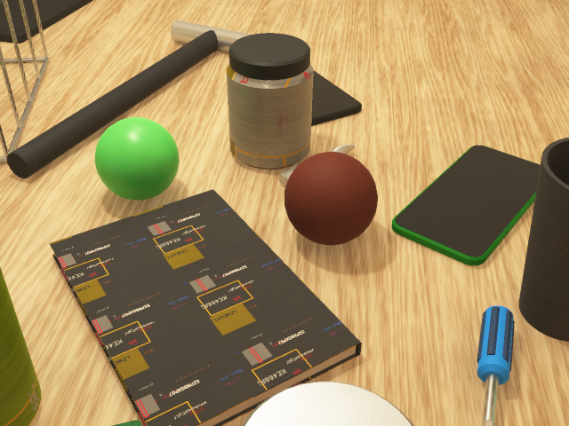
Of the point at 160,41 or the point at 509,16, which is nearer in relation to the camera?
the point at 160,41

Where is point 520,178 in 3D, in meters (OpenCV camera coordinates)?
(0.201, -0.029, 0.551)

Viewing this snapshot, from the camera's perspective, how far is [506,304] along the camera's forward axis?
44.0 cm

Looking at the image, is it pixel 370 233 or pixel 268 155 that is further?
pixel 268 155

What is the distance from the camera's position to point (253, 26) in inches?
33.77

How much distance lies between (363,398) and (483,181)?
1.142 feet

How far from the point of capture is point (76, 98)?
684 mm

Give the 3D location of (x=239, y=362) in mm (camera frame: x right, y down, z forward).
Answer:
(-27, 88, 382)

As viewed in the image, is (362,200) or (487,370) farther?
(362,200)

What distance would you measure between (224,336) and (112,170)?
0.17m

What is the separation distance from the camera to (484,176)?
55.4cm

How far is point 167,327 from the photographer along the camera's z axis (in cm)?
40.4

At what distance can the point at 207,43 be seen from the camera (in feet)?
2.48

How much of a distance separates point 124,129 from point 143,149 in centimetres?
2.3

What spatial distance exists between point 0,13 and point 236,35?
1.097ft

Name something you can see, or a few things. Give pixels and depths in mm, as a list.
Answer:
- phone (470,205): 519 mm
- jar (269,100): 527 mm

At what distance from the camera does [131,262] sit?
45.4 cm

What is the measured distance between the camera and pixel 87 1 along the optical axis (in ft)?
3.01
